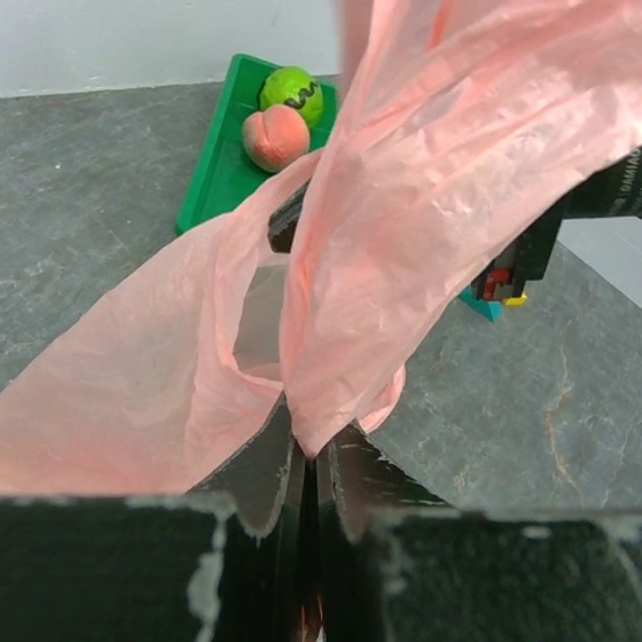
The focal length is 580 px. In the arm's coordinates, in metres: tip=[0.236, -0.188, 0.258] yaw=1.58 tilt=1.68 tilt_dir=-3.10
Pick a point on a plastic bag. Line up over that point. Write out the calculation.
Plastic bag: pixel (510, 94)
Spot straight below the gripper: below the image
Gap right in the image ≈ 0.006 m
Gap up in the image ≈ -0.005 m (measured in the arm's xy plane; from this camera angle, the point appears above the landing spot)
Image right, in the arm's axes = (cos(yaw), sin(yaw)) = (cos(1.58), sin(1.58)) = (-0.009, 1.000)
Image up, in the arm's axes = (-sin(yaw), cos(yaw)) = (-1.000, -0.009)
Move = gap right · image right + gap up · image up = 0.006 · (-0.009, 1.000) + (-0.005) · (-1.000, -0.009) = (0.005, 0.006) m
New position = tip + move = (0.236, -0.188) + (0.005, 0.006) = (0.241, -0.182) m
Length of the move = √(0.005² + 0.006²) = 0.008 m
Already lined up (within 0.02 m)? 0.008 < 0.02, so yes
